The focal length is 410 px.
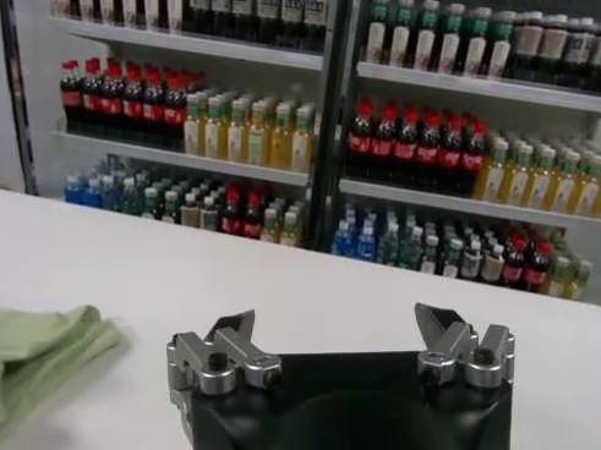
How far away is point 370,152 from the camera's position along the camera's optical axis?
126.1 centimetres

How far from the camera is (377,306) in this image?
50.0 centimetres

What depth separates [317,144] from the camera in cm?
117.9

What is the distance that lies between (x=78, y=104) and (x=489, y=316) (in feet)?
4.60

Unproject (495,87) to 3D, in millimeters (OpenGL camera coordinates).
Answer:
(552, 390, -1115)

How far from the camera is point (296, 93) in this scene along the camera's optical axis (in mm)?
1519

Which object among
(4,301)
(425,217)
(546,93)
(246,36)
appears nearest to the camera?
(4,301)

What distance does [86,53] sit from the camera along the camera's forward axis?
1.49 metres

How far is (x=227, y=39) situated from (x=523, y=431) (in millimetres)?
1251

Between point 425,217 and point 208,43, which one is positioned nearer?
point 208,43

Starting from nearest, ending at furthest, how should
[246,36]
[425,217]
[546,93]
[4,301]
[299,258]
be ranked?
[4,301], [299,258], [546,93], [246,36], [425,217]

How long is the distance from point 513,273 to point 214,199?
3.373 ft

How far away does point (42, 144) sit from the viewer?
139.8 centimetres

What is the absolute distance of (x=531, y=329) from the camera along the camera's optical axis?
48.7cm

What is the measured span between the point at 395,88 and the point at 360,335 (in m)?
1.18

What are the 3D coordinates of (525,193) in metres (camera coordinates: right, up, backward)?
(0.700, 0.097, -1.213)

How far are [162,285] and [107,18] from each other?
115.6 cm

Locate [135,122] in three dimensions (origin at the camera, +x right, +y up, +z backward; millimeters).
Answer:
(-541, 335, -1373)

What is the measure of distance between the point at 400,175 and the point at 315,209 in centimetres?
29.6

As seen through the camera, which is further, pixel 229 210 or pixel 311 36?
pixel 229 210

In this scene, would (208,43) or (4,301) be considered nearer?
(4,301)

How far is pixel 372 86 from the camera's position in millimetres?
1431

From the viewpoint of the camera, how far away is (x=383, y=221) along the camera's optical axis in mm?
1418
